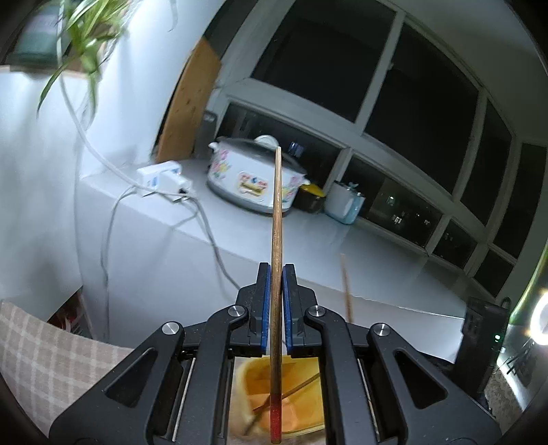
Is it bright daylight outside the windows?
No, it's dark outside.
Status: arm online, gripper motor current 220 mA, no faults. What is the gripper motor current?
The gripper motor current is 220 mA.
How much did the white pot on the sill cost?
I can't tell its price from the photo.
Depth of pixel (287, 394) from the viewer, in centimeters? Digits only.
22.5
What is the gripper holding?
A thin wooden stick
